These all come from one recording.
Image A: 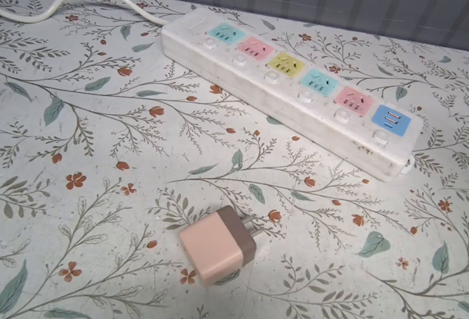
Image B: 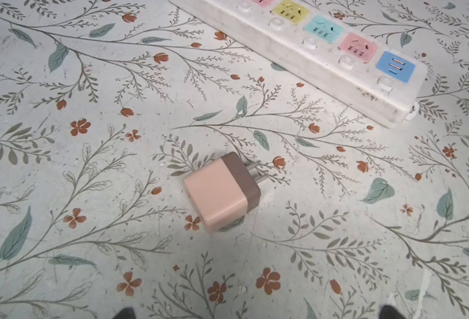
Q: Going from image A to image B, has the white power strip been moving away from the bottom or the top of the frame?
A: the bottom
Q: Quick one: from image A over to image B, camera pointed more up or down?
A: down
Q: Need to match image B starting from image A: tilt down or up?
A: down
